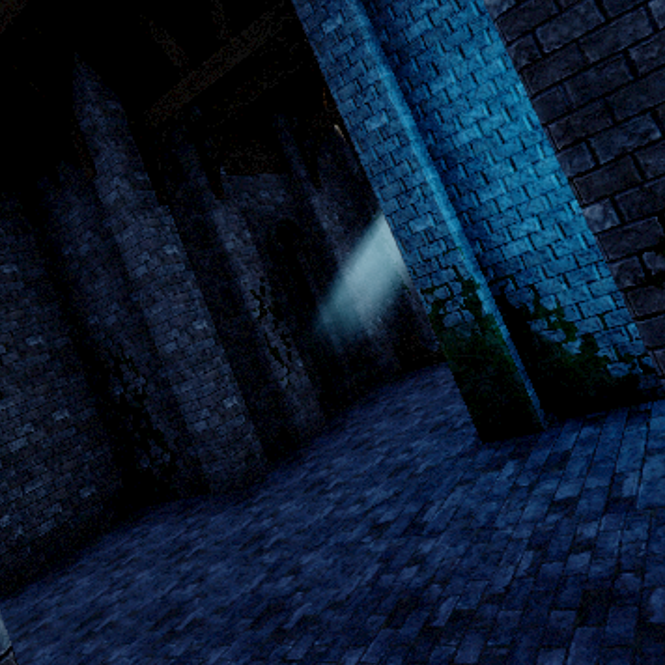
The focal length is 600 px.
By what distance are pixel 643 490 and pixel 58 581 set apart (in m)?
8.59

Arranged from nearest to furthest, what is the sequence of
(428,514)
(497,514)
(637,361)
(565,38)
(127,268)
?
(565,38), (497,514), (428,514), (637,361), (127,268)

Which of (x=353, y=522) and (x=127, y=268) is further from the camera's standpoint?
(x=127, y=268)

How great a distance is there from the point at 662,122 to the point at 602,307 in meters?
4.08

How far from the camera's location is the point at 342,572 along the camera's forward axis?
6.26 m

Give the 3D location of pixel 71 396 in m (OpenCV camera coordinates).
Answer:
(-5.28, 1.24, 12.07)

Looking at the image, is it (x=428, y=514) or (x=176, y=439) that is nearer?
(x=428, y=514)

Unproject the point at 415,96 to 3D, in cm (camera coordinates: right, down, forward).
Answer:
(109, -315, 761)

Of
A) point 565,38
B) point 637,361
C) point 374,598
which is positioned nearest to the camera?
point 565,38

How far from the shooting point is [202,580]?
7.52 meters

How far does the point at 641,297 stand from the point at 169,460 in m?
9.97

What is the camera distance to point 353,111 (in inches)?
307

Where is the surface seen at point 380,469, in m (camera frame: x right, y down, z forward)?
(0.64, 1.86, 8.86)

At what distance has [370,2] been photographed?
754cm

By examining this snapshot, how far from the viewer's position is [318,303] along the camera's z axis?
1470 centimetres

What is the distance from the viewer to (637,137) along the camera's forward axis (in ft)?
11.7

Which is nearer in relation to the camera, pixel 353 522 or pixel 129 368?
pixel 353 522

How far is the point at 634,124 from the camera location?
356cm

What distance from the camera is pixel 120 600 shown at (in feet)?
26.1

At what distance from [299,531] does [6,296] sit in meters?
7.70

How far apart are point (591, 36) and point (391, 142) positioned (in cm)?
428

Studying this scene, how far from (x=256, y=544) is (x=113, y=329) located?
5901 millimetres

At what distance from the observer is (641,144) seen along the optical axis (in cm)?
357
